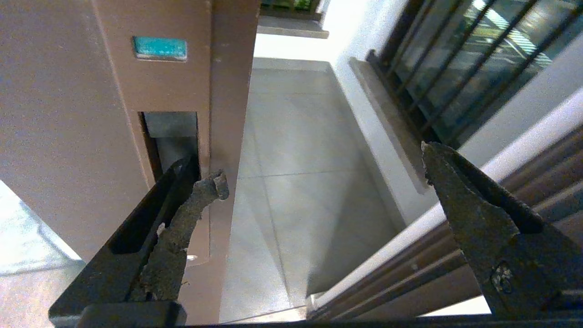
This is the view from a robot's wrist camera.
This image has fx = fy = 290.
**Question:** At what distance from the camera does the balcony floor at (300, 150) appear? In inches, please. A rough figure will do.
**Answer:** 57 inches

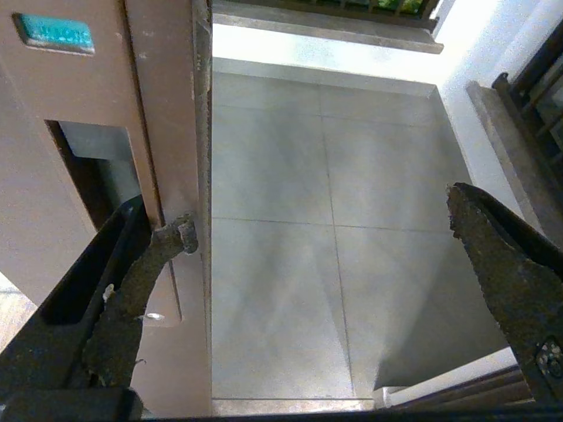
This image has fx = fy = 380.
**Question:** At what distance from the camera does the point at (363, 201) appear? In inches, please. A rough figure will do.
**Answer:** 56 inches

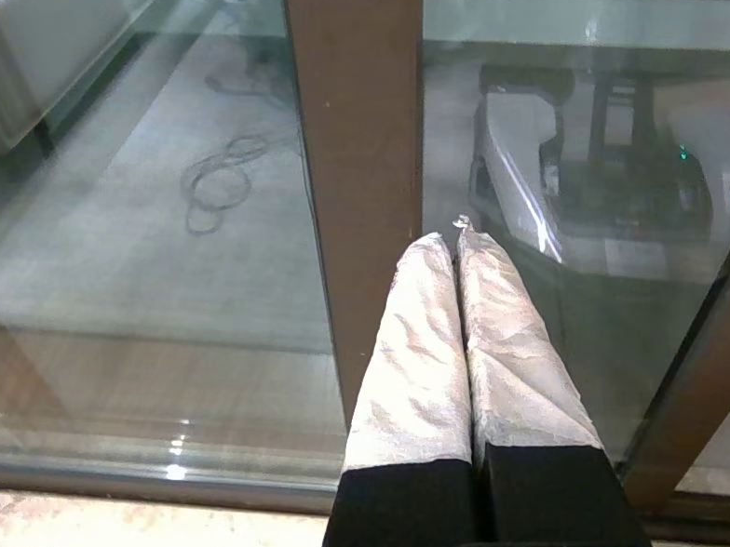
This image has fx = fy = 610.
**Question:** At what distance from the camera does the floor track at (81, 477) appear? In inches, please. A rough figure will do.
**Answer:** 38 inches

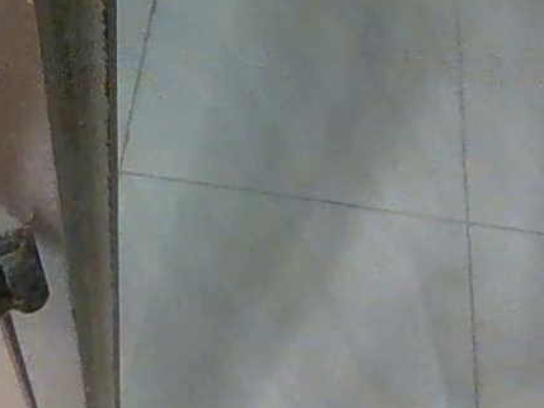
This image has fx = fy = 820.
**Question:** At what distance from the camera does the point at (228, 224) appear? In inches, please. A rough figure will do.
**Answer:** 50 inches

